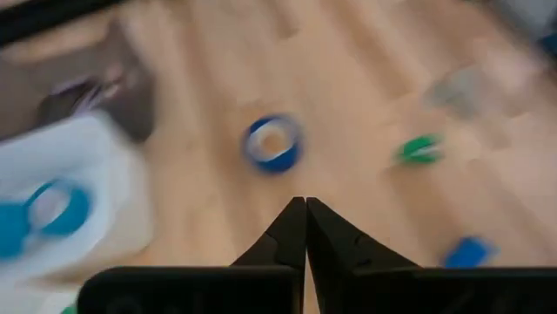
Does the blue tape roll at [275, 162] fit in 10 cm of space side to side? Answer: yep
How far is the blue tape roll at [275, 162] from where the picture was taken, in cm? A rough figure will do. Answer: 30 cm
